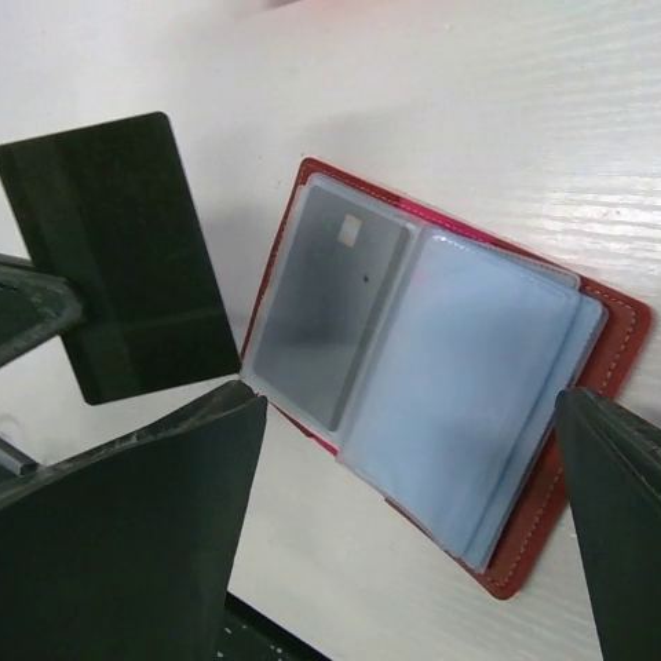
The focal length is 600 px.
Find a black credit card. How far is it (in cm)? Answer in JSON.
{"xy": [94, 179], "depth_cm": 18.0}
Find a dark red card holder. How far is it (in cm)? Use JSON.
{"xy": [540, 503], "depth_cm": 18.3}
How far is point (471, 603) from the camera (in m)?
0.203
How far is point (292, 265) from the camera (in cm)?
25.3
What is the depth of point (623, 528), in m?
0.104
